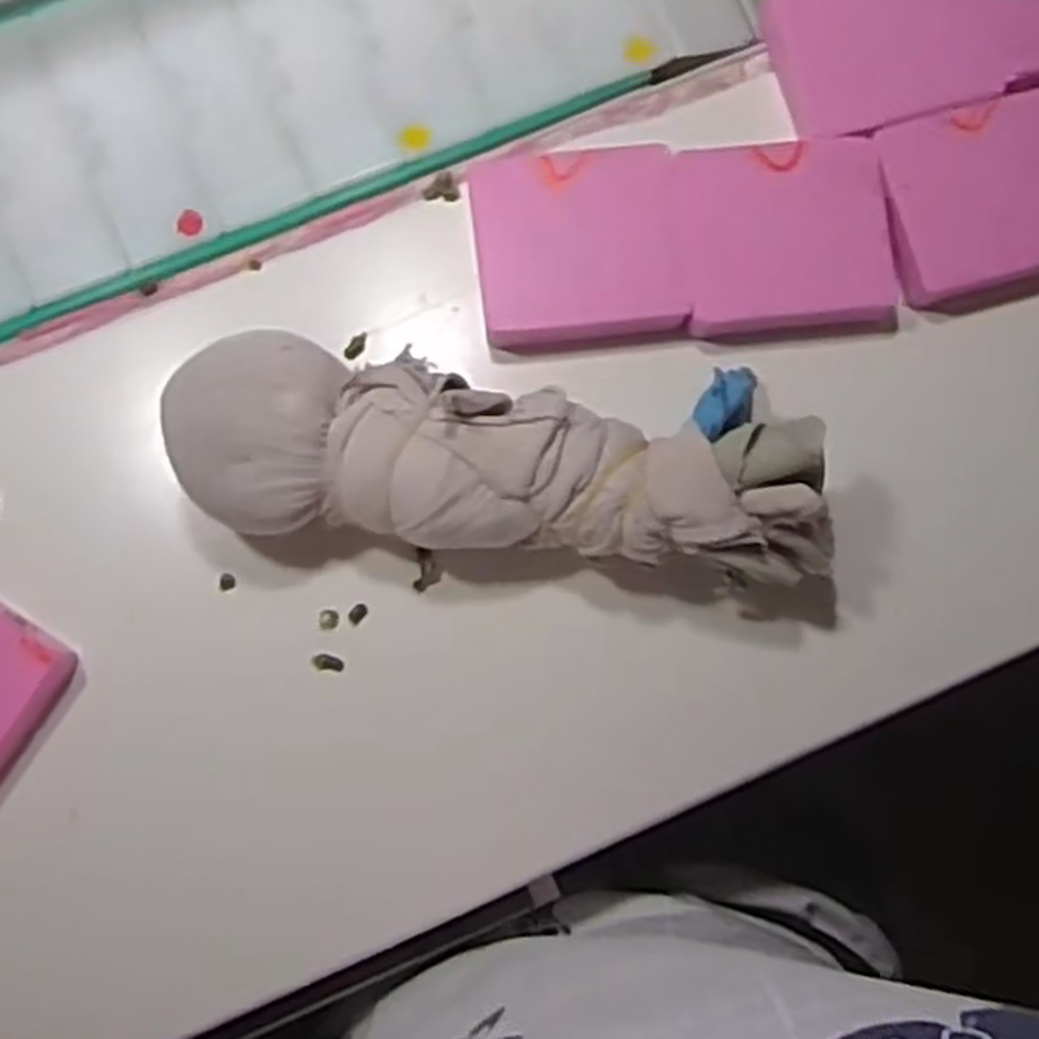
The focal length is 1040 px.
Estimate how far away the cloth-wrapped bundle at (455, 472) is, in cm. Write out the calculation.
Opposite edges: (161, 424), (824, 486)
Physical size ≈ 23.2 cm
Size in the image = √((824 - 161)² + (486 - 424)²) = 666 px
Depth = focal length · physical size / size in the image = 1040 · 23.2 / 666 = 36.2 cm
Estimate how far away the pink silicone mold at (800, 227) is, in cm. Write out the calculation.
Opposite edges: (677, 237), (890, 237)
Physical size ≈ 8.1 cm
Size in the image = 890 - 677 = 213 px
Depth = focal length · physical size / size in the image = 1040 · 8.1 / 213 = 39.5 cm
